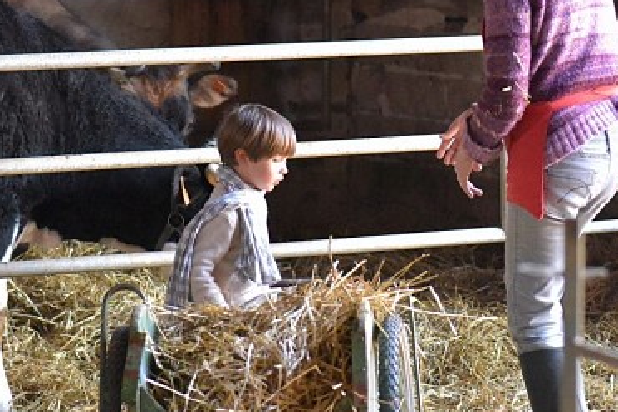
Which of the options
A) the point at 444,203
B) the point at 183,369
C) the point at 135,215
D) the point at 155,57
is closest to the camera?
the point at 183,369

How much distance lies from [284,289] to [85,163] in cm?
236

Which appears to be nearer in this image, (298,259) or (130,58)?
(130,58)

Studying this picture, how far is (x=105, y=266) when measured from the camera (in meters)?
10.0

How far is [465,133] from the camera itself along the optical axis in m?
8.05

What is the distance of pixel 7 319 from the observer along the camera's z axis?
12572mm

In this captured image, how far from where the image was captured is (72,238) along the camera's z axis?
12103 mm

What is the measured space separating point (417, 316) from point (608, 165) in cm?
425

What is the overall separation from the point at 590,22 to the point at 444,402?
3491mm

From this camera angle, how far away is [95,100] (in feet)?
39.2

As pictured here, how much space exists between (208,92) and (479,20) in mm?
4853

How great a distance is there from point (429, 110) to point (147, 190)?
682 centimetres

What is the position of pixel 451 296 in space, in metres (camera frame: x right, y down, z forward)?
(0.60, 0.38, 13.98)

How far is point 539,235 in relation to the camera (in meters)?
8.08

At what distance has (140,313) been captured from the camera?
288 inches

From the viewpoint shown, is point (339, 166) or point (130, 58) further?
point (339, 166)

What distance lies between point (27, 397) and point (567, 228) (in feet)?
22.3

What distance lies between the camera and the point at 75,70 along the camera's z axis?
11.9 metres

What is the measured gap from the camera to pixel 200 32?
19.8 metres

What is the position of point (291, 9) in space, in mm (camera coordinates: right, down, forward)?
(-106, -1193, 20047)

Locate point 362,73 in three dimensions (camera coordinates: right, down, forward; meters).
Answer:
(0.33, -0.80, 19.91)

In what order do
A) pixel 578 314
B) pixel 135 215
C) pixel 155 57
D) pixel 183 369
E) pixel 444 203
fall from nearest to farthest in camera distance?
pixel 578 314 → pixel 183 369 → pixel 155 57 → pixel 135 215 → pixel 444 203

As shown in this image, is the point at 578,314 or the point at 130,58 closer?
the point at 578,314
